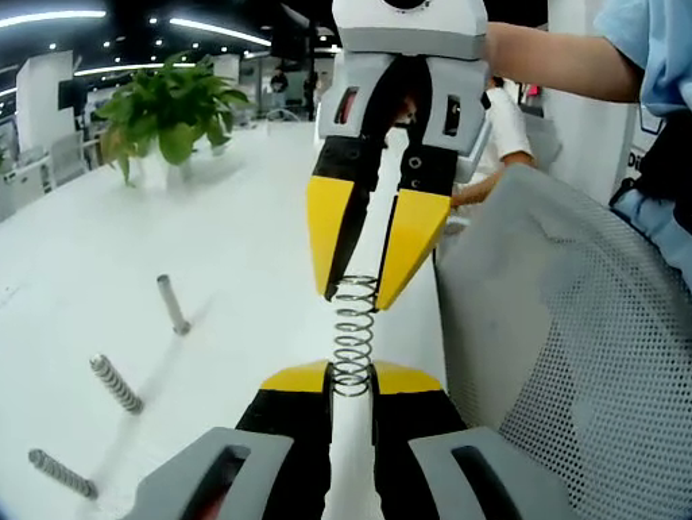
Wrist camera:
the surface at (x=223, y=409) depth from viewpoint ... 17.1 cm
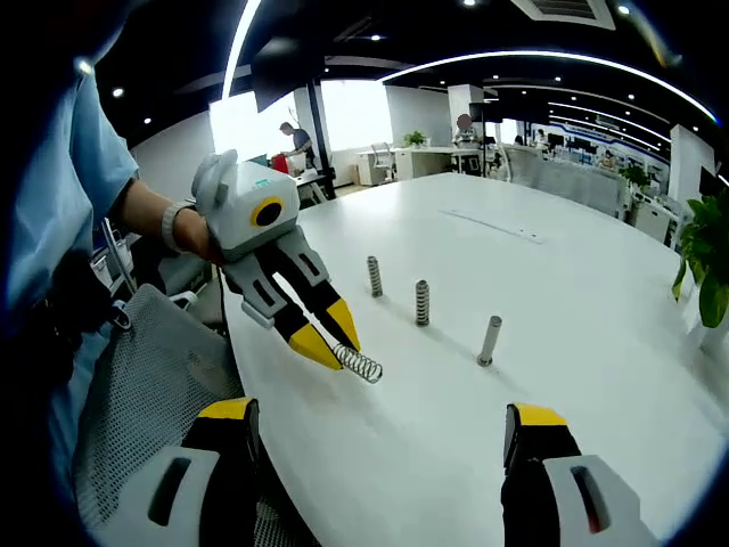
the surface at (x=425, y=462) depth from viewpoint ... 15.7 cm
